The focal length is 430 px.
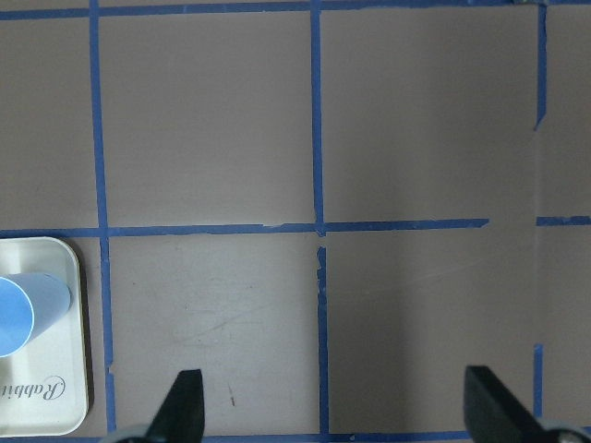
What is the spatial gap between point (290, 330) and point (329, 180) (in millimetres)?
174

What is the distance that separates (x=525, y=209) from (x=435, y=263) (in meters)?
0.12

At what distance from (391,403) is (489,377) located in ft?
1.26

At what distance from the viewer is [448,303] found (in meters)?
0.48

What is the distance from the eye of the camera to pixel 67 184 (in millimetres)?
473

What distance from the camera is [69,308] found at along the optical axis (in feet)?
1.56

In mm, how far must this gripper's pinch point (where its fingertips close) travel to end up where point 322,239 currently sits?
317

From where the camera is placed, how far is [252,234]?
47.5 cm

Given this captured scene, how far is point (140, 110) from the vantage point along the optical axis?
468 millimetres

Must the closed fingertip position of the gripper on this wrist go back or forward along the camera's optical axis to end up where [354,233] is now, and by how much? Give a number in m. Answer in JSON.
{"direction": "forward", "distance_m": 0.314}

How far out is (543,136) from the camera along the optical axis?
0.47 metres

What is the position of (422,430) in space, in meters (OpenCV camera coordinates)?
(0.141, 0.235, 0.485)

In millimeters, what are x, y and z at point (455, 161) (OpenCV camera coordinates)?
(173, -68, 469)

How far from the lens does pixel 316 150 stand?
1.540ft

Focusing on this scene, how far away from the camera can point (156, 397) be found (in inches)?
19.09

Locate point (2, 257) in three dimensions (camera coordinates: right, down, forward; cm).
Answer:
(-32.9, 3.9, 47.5)

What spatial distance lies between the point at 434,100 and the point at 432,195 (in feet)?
0.34

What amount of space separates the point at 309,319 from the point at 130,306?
20.1 centimetres

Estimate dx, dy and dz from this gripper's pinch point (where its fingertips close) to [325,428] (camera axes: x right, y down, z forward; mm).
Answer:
(19, 176, 325)

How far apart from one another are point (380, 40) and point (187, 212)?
0.28m

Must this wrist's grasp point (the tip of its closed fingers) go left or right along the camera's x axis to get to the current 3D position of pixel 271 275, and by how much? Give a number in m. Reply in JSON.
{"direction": "left", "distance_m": 0.043}

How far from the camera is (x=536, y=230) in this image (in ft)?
1.55
